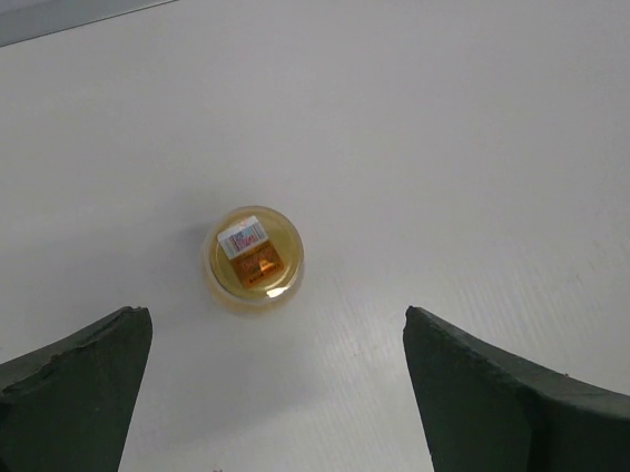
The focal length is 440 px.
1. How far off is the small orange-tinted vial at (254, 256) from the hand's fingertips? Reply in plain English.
The small orange-tinted vial at (254, 256) is located 0.029 meters from the end effector's fingertips.
